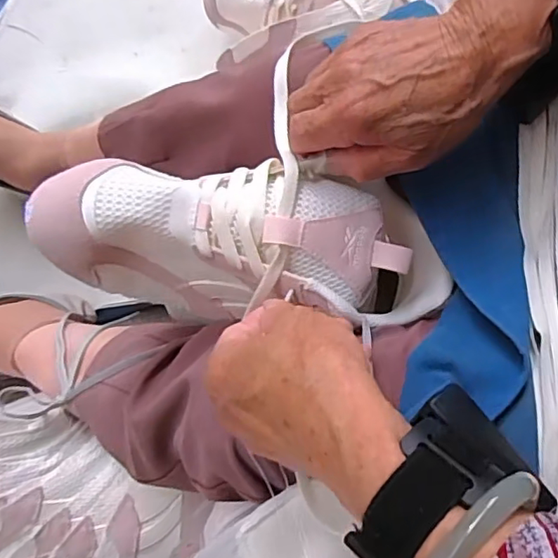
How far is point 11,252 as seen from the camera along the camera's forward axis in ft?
2.390

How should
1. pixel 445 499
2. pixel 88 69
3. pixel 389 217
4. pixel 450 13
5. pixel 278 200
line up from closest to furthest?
pixel 445 499
pixel 450 13
pixel 278 200
pixel 389 217
pixel 88 69

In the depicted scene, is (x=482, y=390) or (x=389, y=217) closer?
(x=482, y=390)

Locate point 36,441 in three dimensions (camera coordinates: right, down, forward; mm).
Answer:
(-190, 130, 501)

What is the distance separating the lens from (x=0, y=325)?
59.7cm

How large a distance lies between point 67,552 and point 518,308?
41.6 centimetres

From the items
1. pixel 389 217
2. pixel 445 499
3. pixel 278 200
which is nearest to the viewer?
pixel 445 499

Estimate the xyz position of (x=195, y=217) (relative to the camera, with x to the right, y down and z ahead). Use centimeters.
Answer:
(-4.5, -3.6, 32.9)

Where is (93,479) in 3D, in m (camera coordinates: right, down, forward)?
(-0.146, 0.162, 0.499)

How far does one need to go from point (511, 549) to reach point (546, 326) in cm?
16.5

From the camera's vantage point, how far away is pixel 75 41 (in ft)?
2.671

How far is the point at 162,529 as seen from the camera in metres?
0.494

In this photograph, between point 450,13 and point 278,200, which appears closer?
point 450,13

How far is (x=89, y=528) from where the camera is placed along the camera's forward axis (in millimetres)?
498

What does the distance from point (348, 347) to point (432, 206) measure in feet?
0.508

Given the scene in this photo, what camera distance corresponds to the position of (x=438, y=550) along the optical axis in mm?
179

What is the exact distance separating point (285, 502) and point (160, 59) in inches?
26.05

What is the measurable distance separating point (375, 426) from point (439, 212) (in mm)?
186

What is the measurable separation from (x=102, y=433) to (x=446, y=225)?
297 millimetres

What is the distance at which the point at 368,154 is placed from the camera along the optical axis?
0.299 metres

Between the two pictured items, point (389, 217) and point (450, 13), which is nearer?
point (450, 13)

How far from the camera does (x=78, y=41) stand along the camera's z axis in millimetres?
814

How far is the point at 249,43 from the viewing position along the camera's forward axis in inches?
26.50
